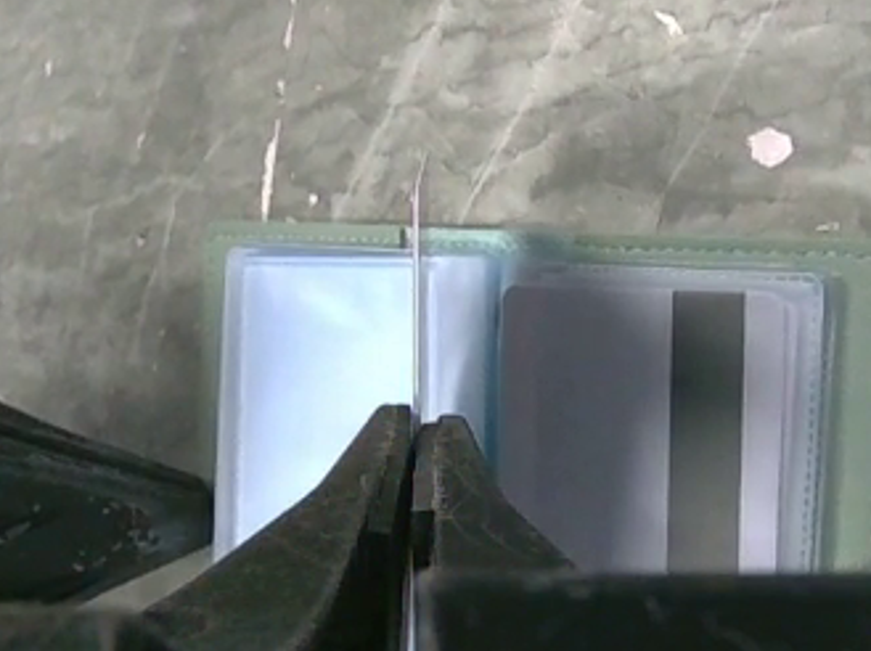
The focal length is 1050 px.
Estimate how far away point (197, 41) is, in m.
0.257
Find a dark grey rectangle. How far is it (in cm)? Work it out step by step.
Pixel: (710, 318)
Opposite edges: (671, 431), (743, 432)
Size in the image = sqrt((743 - 671)^2 + (432 - 431)^2) = 72 px
Physical size: about 1.2 cm
Depth = focal length * physical size / size in the image = 1050 * 1.2 / 72 = 17.5 cm
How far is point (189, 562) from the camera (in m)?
0.259
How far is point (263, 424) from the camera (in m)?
0.227
